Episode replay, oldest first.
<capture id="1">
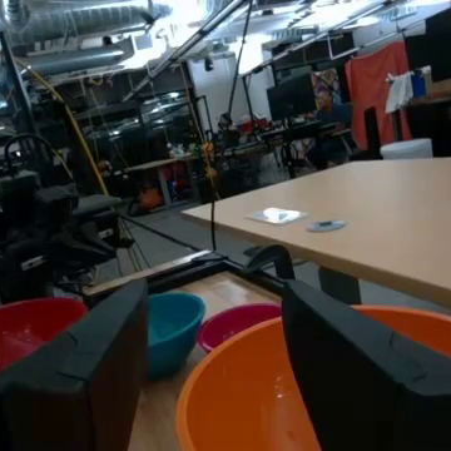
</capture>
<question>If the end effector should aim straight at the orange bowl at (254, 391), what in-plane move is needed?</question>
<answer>right by 5.6 cm / down by 19.4 cm</answer>
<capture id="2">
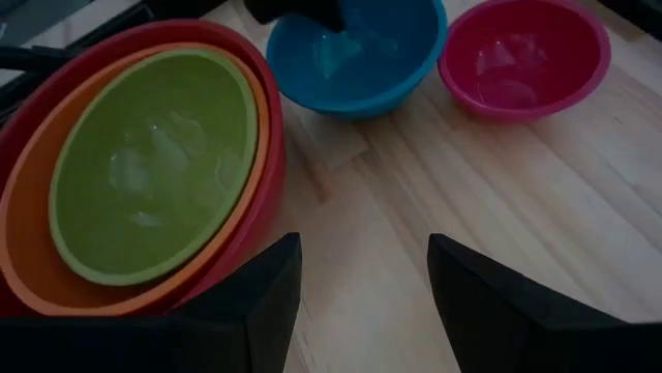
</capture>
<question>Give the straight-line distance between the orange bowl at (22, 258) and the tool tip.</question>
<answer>26.1 cm</answer>
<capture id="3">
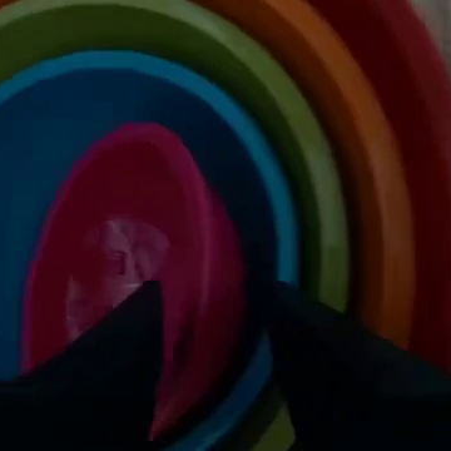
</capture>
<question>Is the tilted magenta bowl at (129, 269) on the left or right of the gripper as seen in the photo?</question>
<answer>left</answer>
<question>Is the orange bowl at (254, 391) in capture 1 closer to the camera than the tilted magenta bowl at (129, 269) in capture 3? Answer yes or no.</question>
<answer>no</answer>
